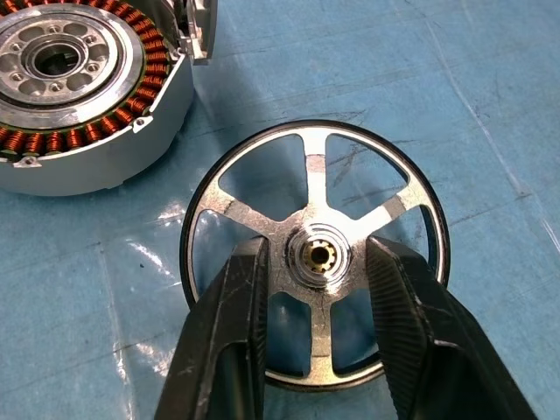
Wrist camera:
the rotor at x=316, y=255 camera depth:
10 cm
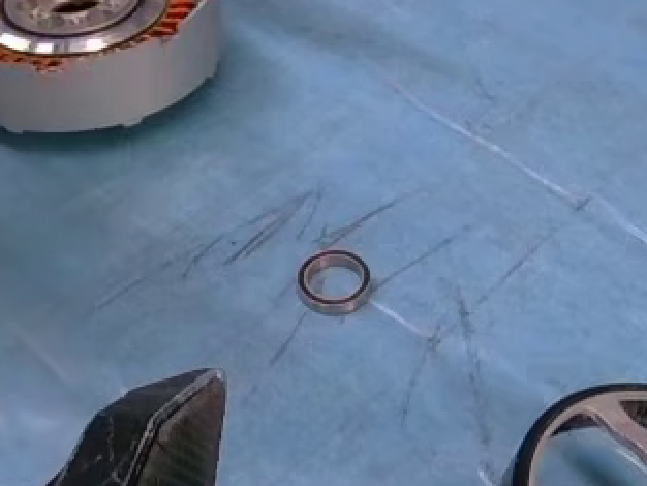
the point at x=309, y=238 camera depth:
24 cm
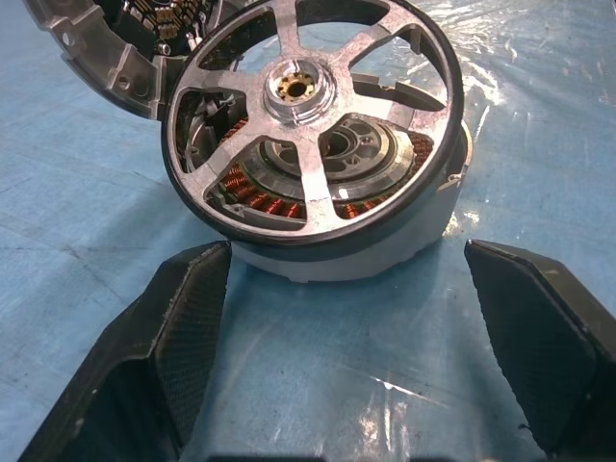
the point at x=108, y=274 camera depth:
13 cm
